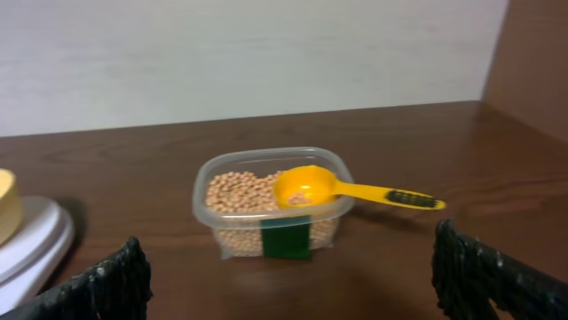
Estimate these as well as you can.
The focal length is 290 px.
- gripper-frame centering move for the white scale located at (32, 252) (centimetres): 23 to the left and 12 down
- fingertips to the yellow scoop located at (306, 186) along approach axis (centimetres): 20
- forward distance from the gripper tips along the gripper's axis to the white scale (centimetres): 13
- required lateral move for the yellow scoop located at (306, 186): right
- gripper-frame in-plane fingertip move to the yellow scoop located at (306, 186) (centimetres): 3 to the right and 9 down
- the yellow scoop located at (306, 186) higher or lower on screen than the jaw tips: higher
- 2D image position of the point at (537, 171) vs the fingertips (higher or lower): higher
